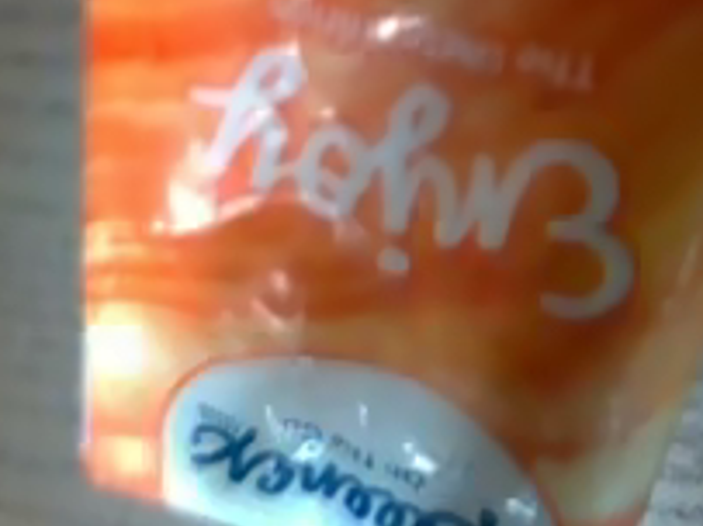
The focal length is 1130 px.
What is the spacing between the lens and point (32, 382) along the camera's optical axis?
13.7 cm

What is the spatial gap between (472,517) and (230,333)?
0.080ft

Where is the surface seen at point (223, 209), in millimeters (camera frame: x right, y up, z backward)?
(-10, 4, -85)

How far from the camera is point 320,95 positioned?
0.078 meters

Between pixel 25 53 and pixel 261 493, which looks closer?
pixel 261 493

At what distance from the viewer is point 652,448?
8.7 centimetres

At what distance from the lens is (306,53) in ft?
0.253

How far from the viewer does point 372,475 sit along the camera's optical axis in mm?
92

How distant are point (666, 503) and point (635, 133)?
0.062m

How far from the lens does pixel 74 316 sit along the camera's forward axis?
0.429 feet

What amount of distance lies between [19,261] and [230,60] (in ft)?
0.195

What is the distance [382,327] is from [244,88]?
2.0 centimetres

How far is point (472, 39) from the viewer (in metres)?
0.073

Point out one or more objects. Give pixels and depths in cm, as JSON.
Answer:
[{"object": "packet", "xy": [441, 160], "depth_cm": 7.7}]

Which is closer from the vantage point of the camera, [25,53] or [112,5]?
[112,5]

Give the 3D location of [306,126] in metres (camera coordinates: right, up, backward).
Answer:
(-0.003, 0.009, -0.079)

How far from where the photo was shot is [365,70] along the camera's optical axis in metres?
0.076
